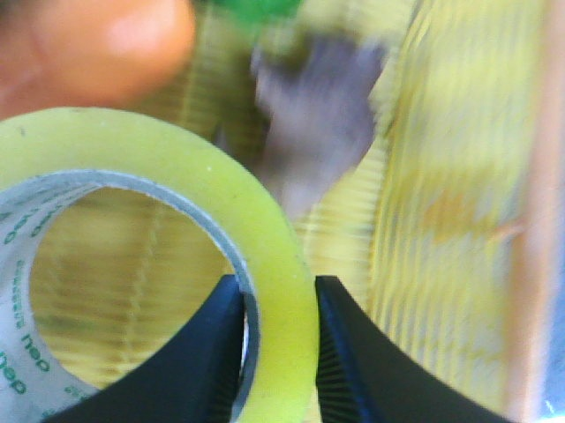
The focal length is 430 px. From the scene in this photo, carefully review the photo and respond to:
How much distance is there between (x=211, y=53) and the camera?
19.5cm

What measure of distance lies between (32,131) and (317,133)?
113 millimetres

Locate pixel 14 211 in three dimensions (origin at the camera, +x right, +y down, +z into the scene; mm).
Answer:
(-61, 2, 101)

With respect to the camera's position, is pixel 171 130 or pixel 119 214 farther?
pixel 119 214

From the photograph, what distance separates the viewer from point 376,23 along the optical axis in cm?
21.6

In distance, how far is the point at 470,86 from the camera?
0.190 meters

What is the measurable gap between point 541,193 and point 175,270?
0.496 feet

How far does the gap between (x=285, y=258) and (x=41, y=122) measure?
0.057m

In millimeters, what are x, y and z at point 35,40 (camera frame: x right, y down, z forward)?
(-84, -55, 151)

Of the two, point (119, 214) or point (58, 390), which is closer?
point (58, 390)

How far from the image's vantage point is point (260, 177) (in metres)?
0.186

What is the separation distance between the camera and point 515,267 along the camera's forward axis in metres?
0.166

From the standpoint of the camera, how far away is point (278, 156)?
0.184 metres

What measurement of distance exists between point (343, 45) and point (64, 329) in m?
0.169

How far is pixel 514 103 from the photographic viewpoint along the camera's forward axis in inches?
6.88

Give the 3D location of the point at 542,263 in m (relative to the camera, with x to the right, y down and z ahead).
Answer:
(0.098, 0.023, 0.164)

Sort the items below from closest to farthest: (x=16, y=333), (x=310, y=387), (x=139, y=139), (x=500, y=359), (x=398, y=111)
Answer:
(x=310, y=387), (x=139, y=139), (x=16, y=333), (x=500, y=359), (x=398, y=111)

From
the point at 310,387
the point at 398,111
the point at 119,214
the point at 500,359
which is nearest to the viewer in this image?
the point at 310,387

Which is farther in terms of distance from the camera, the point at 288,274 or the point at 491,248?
the point at 491,248

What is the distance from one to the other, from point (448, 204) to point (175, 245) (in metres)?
0.120

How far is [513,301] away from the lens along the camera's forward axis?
16.5 cm

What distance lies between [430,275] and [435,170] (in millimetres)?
47

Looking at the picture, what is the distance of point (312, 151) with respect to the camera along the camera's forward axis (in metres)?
0.181
